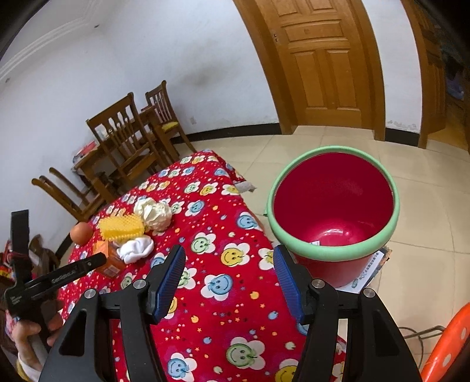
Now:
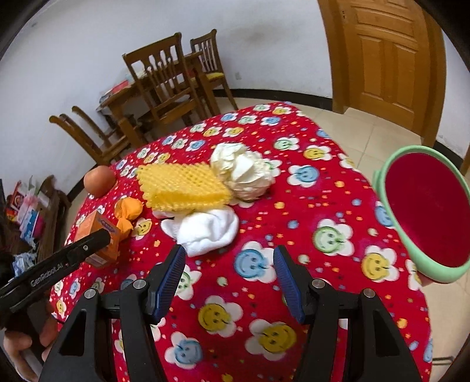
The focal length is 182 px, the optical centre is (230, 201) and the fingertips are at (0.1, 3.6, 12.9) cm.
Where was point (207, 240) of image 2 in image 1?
[133, 253]
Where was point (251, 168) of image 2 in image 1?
[151, 211]
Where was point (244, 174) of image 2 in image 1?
[149, 215]
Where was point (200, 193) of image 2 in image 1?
[127, 229]
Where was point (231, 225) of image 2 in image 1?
[149, 245]
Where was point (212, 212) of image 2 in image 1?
[136, 239]
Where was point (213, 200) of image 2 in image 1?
[135, 232]
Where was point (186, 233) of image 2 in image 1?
[123, 251]
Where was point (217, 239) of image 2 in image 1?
[139, 252]
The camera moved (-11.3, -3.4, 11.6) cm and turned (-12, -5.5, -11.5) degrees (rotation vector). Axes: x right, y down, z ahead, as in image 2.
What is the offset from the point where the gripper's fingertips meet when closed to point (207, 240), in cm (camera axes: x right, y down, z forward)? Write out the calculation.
Match in image 1: (133, 253)
Lens distortion: too large to triangulate
Depth by eye ≈ 14.3 cm
Right of the camera = (x - centre x) × depth / focal length = (207 - 230) × 14.3 / 182 = -1.8 cm
Down from the camera = (y - centre y) × depth / focal length = (240 - 201) × 14.3 / 182 = 3.1 cm
From the fingertips = (right, down, depth) - fingertips = (-1.8, 3.1, 14.3) - (0.1, 3.6, 12.9) = (-1.9, -0.5, 1.4) cm
Between the fingers? maybe
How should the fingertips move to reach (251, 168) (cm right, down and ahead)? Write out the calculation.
Match in image 1: (151, 211)
Lens distortion: too large to triangulate
Depth by eye ≈ 15.9 cm
Right of the camera = (x - centre x) × depth / focal length = (251 - 230) × 15.9 / 182 = 1.8 cm
Down from the camera = (y - centre y) × depth / focal length = (168 - 201) × 15.9 / 182 = -2.9 cm
From the fingertips = (right, down, depth) - fingertips = (1.8, -2.9, 15.9) - (0.1, 3.6, 12.9) = (1.7, -6.5, 3.0) cm
Between the fingers? no
